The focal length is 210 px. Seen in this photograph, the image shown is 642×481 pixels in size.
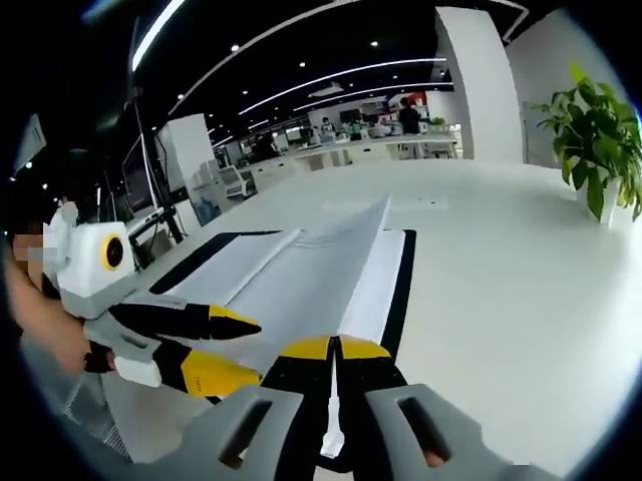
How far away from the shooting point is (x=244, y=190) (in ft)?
9.707

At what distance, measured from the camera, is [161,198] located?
0.478 m

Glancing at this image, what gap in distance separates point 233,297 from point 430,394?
0.828 ft

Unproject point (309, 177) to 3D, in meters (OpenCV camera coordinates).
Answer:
(-0.091, -0.305, 0.921)

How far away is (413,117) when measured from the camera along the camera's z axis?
3.517 meters

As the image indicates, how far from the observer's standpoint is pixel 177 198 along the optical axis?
3.528 meters

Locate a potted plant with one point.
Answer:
(602,140)

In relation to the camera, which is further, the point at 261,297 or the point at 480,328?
the point at 261,297

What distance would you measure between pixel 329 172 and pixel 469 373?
927 mm

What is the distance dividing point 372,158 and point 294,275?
2.219 metres

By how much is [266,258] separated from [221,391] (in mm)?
239

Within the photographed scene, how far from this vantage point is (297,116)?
5.081 m

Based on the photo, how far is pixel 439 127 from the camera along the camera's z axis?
370.7 cm

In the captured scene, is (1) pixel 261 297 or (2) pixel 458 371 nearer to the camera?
(2) pixel 458 371

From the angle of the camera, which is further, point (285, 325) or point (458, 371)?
point (285, 325)

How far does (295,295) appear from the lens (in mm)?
229

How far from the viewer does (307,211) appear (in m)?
0.506

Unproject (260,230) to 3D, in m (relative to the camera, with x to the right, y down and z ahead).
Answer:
(-0.159, -0.033, 0.466)
